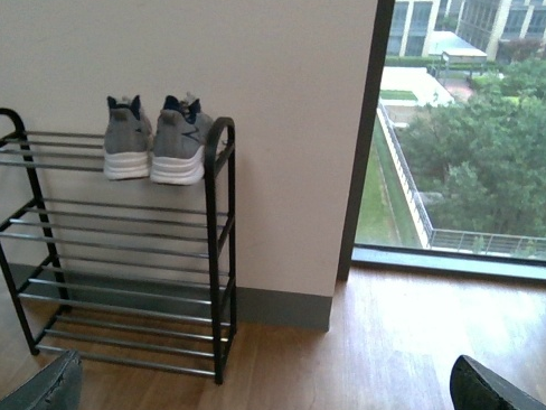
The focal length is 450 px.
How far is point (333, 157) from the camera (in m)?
0.980
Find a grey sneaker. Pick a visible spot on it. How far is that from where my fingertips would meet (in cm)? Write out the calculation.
Where the fingertips would meet: pixel (265, 366), depth ≈ 10.0 cm
Grey sneaker: pixel (184, 126), depth ≈ 74.9 cm
Forward = object depth − fingertip depth = 74.9 − 10.0 = 64.9 cm
Right of the fingertips ≈ -8.7 cm
Down from the fingertips ≈ -25.9 cm
Straight-line distance = √(forward² + right² + down²) = √(64.9² + (-8.7)² + (-25.9)²) = 70.4 cm
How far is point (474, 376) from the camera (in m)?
0.091
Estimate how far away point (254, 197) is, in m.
1.061
